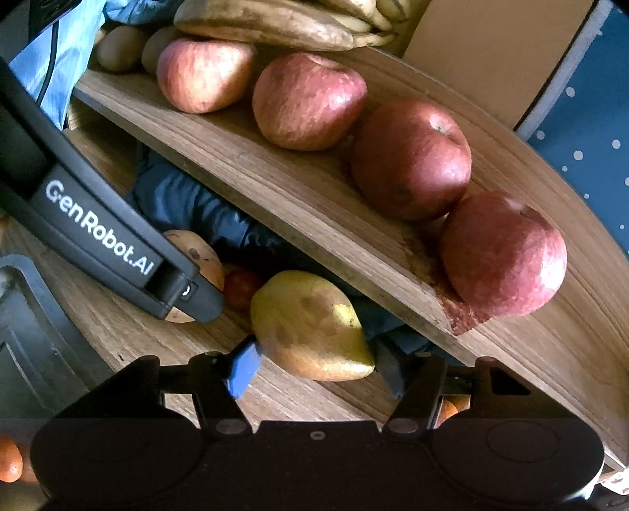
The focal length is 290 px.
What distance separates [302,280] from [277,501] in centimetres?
11.1

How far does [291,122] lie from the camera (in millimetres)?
137

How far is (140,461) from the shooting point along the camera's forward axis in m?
0.039

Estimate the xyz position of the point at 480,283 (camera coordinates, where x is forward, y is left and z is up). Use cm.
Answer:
(11.8, -7.2, -0.6)

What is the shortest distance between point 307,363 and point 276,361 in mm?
19

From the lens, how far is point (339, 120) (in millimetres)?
139

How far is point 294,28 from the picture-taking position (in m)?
0.107

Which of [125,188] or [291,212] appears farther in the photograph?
[125,188]

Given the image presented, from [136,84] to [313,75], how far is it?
0.551 feet

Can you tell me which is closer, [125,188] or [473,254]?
[473,254]

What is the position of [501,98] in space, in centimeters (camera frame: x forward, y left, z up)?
(13.7, -11.7, 11.1)

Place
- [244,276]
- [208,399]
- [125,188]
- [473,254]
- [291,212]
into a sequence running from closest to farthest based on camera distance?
1. [208,399]
2. [473,254]
3. [291,212]
4. [244,276]
5. [125,188]

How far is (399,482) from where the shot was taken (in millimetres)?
39

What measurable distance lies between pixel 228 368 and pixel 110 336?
10.4cm

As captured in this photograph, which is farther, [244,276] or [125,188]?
[125,188]

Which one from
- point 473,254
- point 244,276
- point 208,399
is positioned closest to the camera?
point 208,399

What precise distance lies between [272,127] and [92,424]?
0.153 meters

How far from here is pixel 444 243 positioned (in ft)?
0.452

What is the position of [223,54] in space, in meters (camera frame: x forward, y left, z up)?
(0.130, 0.056, 0.127)

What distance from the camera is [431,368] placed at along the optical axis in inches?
3.23

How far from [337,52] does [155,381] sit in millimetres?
199

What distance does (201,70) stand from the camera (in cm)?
13.0

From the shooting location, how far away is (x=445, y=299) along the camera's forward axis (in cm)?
13.8
